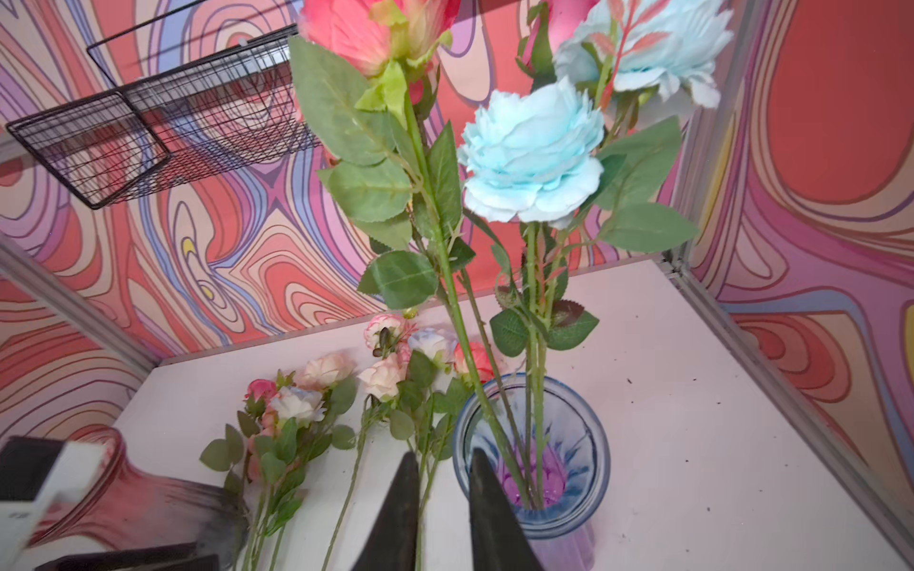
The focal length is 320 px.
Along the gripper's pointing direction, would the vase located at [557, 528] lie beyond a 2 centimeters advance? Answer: yes
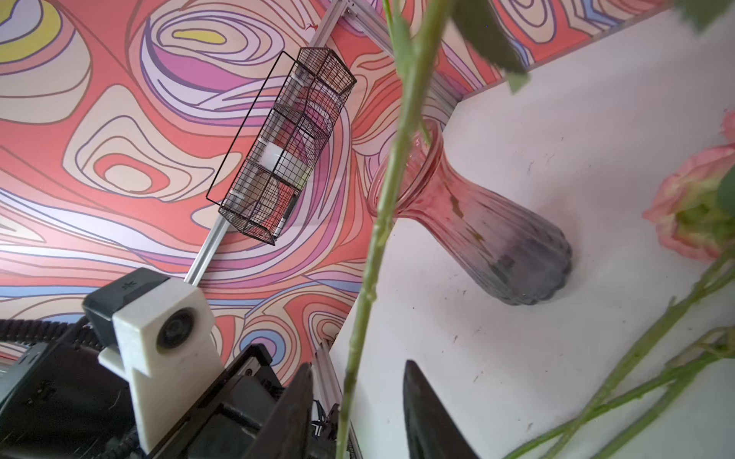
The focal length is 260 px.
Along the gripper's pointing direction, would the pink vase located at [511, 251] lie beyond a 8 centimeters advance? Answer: yes
